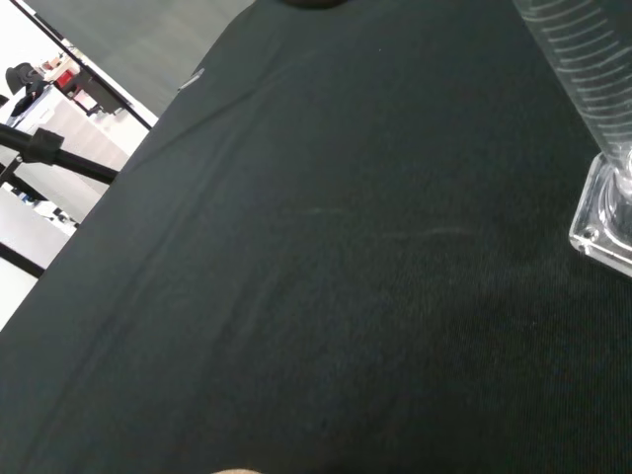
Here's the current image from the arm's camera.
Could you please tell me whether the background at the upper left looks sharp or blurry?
The background at the upper left looks somewhat blurry.
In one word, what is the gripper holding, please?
Nothing
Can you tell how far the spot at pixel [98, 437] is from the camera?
0.300 m.
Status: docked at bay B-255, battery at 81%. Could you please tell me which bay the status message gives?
The status message gives bay B-255.
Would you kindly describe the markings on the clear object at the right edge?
Evenly spaced curved ridges
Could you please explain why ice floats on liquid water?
Ice floats because it is less dense than liquid water.
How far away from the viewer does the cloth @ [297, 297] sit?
0.263 m.
